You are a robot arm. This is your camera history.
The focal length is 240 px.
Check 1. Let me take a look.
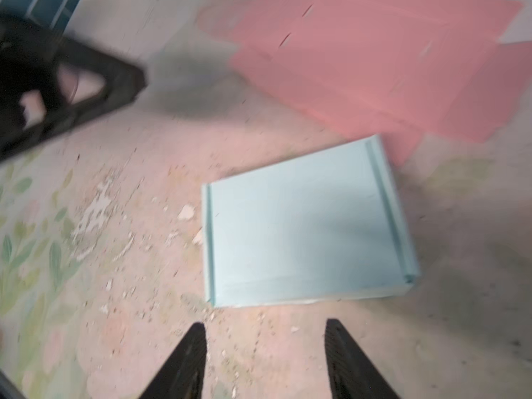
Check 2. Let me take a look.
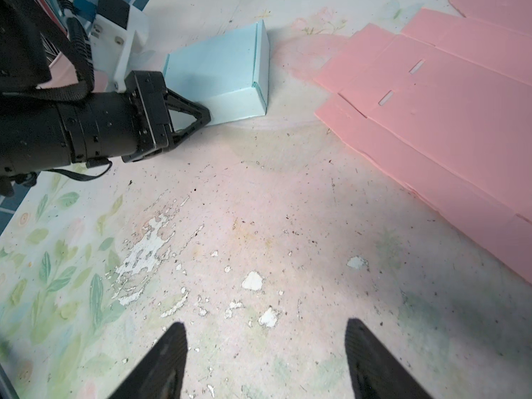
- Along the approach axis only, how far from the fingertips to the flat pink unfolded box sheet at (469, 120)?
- About 16.7 centimeters.
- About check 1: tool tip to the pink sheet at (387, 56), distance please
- About 27.1 centimeters.
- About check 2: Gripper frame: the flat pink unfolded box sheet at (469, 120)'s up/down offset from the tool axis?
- Up by 4.6 centimeters.
